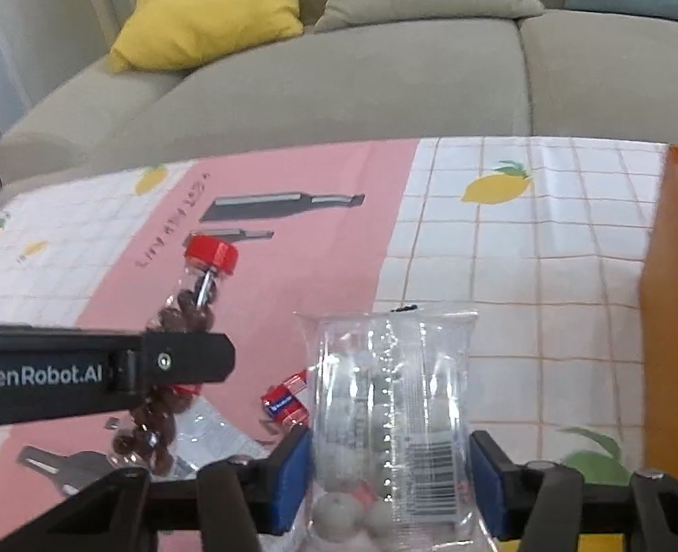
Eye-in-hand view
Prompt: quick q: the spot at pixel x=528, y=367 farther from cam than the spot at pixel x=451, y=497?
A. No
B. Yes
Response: B. Yes

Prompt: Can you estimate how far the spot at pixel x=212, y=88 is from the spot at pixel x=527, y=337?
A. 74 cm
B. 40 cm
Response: A. 74 cm

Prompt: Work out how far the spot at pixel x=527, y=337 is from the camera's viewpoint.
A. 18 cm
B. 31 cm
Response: B. 31 cm

